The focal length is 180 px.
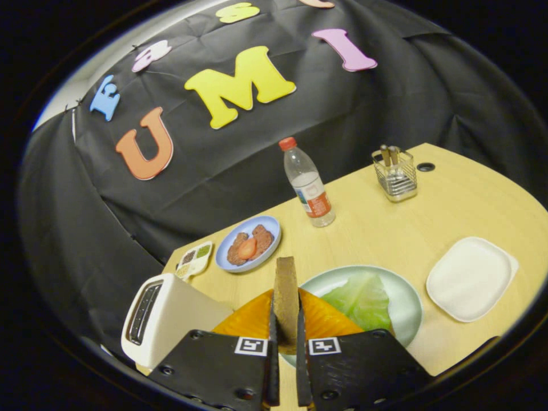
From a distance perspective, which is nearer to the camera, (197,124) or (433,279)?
(433,279)

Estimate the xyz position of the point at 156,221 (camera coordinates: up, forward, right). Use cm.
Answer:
(-8.6, 75.9, -57.6)

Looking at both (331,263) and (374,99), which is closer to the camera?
(331,263)

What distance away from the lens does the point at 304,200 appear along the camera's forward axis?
0.39m

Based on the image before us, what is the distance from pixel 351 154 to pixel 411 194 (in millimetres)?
385

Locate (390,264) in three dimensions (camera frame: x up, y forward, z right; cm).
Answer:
(-11.4, 25.0, 19.4)

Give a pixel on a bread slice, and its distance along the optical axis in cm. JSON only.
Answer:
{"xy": [285, 297], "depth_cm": 11.4}

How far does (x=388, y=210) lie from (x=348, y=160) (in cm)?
38.4

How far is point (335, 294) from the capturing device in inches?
8.72

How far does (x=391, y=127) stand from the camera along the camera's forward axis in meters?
0.58

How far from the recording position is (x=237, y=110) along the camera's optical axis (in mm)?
579

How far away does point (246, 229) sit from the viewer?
55.3cm

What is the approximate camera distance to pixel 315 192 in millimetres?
372

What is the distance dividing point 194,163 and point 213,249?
38.1cm

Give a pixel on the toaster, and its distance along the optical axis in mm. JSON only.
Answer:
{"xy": [161, 317], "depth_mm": 150}

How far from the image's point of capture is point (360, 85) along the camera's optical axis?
50.4 centimetres

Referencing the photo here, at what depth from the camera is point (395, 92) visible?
48.5 cm

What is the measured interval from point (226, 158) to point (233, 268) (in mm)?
463

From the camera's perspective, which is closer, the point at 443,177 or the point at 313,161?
the point at 443,177
